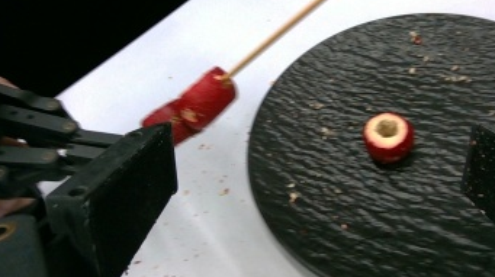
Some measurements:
Q: narrower than 5 centimetres, the cored red fruit at pixel <386, 129>? Reply YES or NO.
A: YES.
